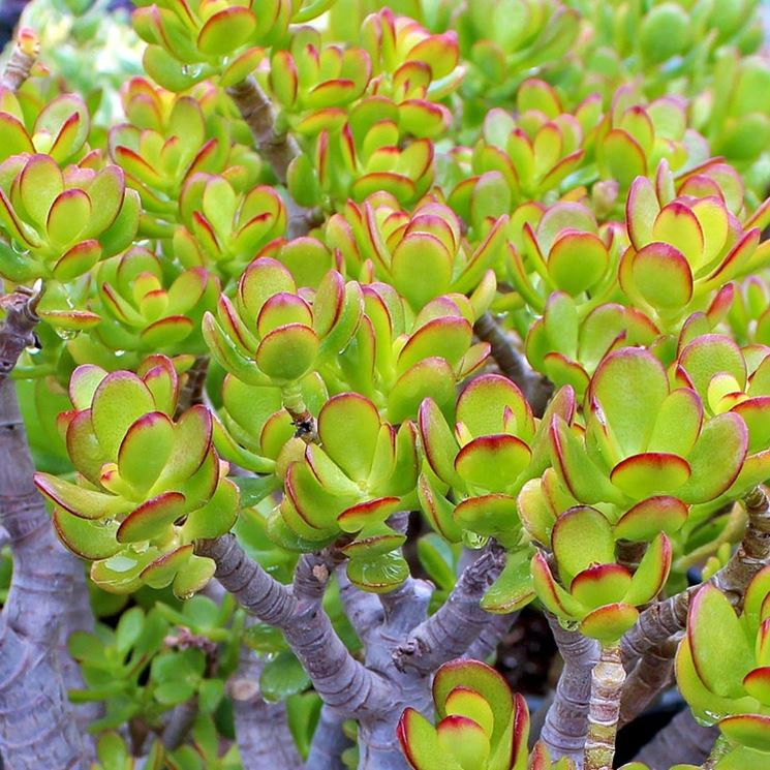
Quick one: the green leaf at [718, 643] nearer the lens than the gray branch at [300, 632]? yes
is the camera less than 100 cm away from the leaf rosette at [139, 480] yes
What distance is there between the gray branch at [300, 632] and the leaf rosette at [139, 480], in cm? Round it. 11 cm
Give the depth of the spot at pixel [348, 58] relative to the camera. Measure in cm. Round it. 79 cm
